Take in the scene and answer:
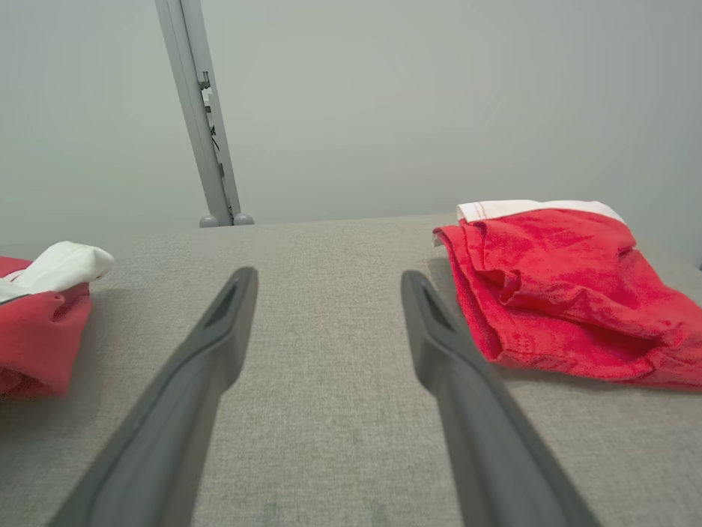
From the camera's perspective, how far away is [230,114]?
616 millimetres

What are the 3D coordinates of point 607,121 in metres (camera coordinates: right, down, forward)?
(0.444, -0.248, 0.638)

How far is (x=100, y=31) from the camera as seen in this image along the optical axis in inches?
21.16

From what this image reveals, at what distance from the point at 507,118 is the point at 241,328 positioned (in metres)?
0.675

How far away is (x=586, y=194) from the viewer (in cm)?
71.5

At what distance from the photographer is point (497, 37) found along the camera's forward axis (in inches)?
22.25

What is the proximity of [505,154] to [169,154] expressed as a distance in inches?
24.08

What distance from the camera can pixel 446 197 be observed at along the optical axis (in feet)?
2.336

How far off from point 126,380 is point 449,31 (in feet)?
2.033

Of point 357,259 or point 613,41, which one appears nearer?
point 357,259

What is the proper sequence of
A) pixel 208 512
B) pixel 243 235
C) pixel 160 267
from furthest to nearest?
pixel 243 235, pixel 160 267, pixel 208 512

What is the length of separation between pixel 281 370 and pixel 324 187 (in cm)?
51.2

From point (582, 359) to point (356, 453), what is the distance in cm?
13.9

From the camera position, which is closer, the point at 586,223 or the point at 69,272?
the point at 69,272

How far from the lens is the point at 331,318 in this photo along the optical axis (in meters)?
0.268

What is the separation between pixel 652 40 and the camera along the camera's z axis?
56.7 cm

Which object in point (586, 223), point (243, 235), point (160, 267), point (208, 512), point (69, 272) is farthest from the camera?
point (243, 235)

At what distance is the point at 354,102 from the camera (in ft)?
2.008

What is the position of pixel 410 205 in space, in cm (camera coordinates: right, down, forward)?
(11.5, -11.4, 71.9)

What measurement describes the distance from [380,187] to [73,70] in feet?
1.837

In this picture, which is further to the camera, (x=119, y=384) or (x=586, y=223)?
(x=586, y=223)

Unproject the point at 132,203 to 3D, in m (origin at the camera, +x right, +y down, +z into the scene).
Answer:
(-0.436, -0.120, 0.701)

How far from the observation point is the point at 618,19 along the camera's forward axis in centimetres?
55.2
